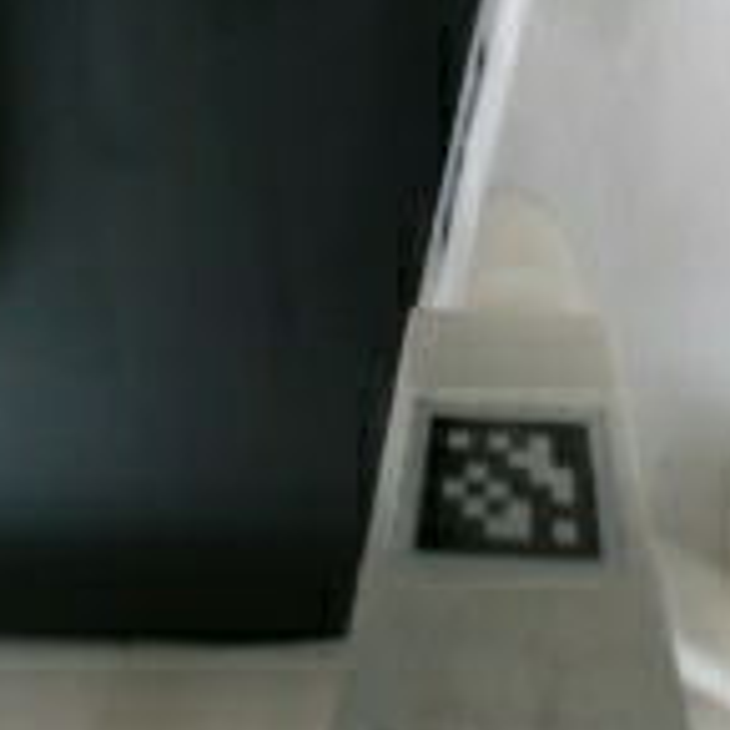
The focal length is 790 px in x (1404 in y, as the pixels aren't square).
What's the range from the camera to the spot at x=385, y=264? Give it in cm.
16.1

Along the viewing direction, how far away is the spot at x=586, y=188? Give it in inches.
6.0

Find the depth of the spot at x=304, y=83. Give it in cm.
15.5

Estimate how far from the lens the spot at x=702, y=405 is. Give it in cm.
16.0

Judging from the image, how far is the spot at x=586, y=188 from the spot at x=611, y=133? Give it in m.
0.007

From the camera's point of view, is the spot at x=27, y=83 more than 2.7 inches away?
yes

